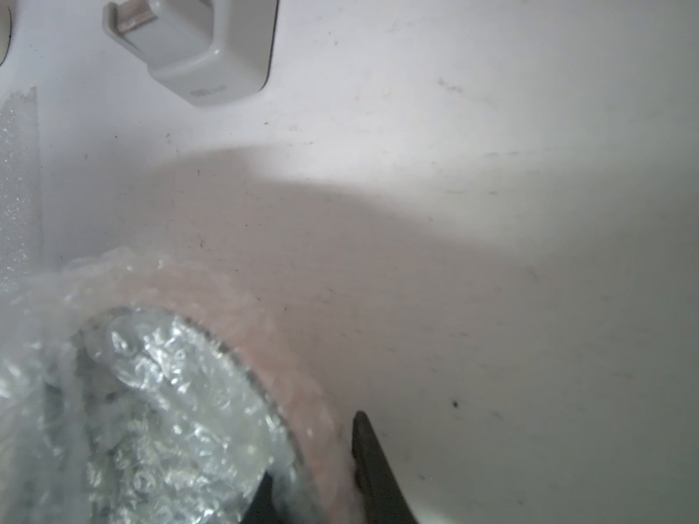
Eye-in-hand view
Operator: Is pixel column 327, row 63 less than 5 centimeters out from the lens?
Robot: No
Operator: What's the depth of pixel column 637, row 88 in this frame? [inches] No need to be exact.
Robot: Roughly 3 inches.
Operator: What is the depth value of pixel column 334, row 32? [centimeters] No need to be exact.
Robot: The depth is 11 centimeters.
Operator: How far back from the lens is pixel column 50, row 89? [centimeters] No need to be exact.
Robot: I'd say 21 centimeters.
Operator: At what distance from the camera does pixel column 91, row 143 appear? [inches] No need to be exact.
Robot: 7 inches or so.
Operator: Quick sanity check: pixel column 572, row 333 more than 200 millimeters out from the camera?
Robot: No
